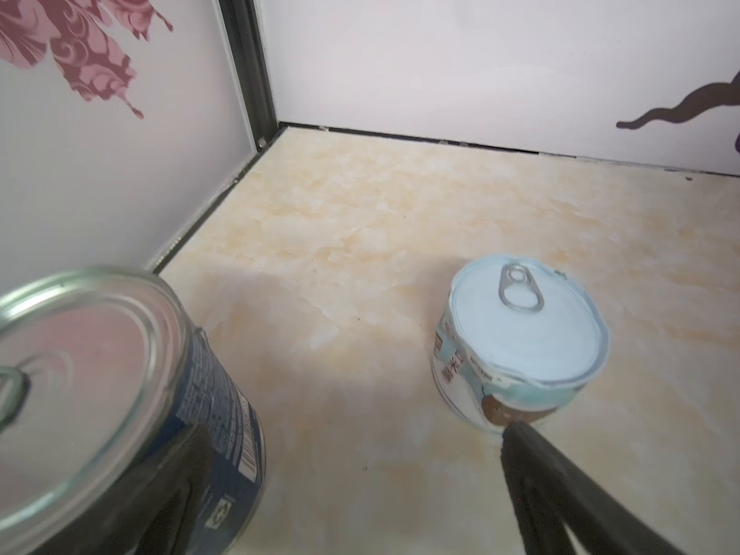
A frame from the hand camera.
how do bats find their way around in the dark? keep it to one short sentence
many bats make high-pitched sounds and listen for the echoes.
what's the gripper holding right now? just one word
nothing
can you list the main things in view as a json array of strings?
["dark blue can", "light blue can", "gripper fingers", "marbled surface", "white panels", "pink butterfly design"]
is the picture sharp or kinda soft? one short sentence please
it's a bit soft and hazy, especially around the dark gripper fingers at the bottom.
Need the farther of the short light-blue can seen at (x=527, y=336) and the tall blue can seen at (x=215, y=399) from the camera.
the short light-blue can
